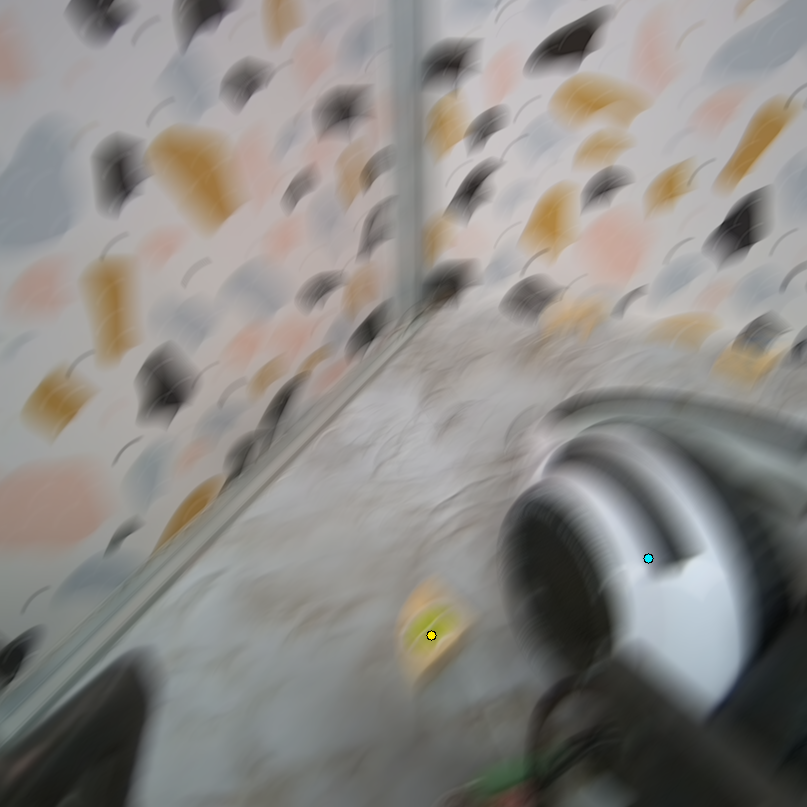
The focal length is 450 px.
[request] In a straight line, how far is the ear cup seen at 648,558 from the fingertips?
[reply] Around 93 millimetres
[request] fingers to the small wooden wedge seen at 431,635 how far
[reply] Around 113 millimetres
